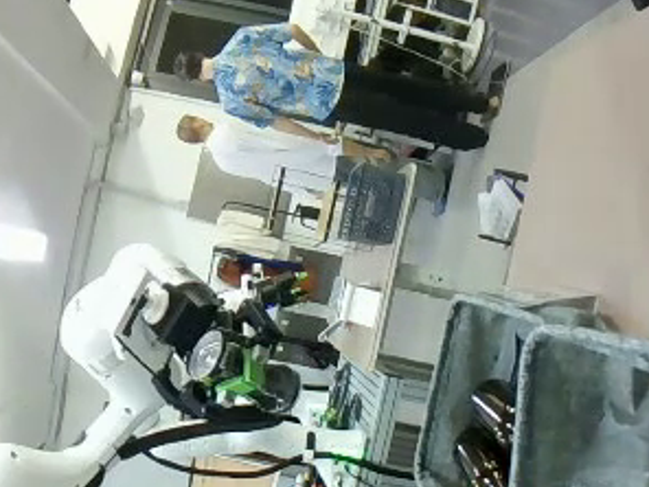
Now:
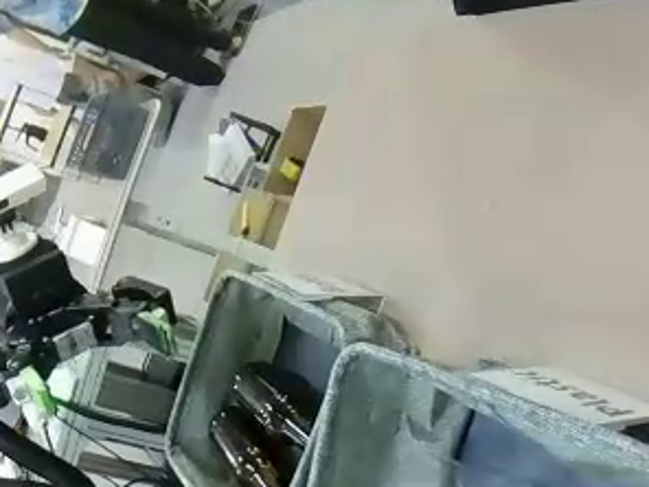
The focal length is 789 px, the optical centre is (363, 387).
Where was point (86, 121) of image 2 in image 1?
[351, 194]
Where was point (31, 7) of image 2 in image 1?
[290, 97]
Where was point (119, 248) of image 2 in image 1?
[396, 310]
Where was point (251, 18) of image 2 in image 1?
[503, 77]
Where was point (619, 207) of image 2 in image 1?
out of view
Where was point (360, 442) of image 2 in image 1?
[562, 429]
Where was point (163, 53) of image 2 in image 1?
[425, 124]
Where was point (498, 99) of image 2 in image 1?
out of view
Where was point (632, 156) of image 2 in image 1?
out of view
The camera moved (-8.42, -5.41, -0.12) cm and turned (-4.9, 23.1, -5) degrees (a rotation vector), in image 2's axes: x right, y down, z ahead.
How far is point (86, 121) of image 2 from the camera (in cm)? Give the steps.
In image 1: (351, 194)
Lens distortion: too large to triangulate
Depth ≈ 214.3 cm
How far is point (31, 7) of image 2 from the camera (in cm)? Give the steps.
In image 1: (290, 97)
Lens distortion: too large to triangulate
Depth ≈ 356.8 cm
